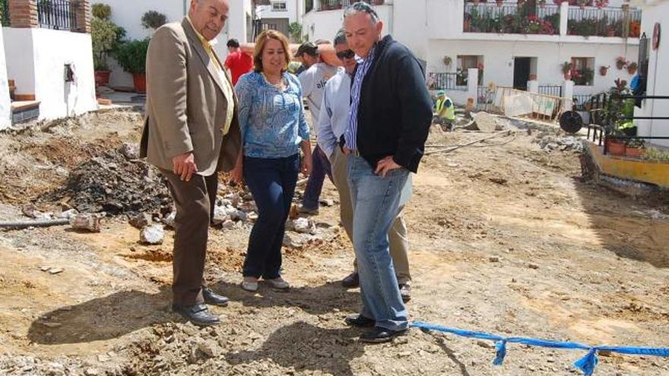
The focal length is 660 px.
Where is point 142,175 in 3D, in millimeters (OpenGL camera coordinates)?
(-2220, 141, -7688)

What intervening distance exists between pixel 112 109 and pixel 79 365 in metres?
11.0

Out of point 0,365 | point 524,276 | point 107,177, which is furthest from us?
point 107,177

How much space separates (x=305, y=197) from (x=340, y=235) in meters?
0.95

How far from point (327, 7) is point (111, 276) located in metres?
30.0

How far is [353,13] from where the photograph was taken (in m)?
3.69

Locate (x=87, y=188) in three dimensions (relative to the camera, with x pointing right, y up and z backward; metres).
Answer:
(-2.62, 0.00, -7.07)

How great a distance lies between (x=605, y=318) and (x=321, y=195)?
446 cm

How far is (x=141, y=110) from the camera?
46.7ft

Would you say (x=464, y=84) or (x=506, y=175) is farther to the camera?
(x=464, y=84)

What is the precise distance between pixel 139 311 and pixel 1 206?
339cm

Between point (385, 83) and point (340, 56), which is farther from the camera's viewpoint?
point (340, 56)

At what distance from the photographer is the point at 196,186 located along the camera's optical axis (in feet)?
12.8

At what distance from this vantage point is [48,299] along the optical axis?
418 centimetres

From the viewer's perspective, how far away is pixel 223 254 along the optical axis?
19.1 ft

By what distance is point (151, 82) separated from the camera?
3.75 meters

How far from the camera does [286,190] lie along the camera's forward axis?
188 inches

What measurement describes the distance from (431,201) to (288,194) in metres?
4.77

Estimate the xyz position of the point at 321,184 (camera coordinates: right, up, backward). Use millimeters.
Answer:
(-154, 35, -7707)

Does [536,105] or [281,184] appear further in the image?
[536,105]

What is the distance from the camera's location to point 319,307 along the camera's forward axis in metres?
4.62

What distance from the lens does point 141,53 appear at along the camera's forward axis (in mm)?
18797

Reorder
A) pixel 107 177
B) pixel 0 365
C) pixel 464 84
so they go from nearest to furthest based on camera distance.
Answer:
1. pixel 0 365
2. pixel 107 177
3. pixel 464 84
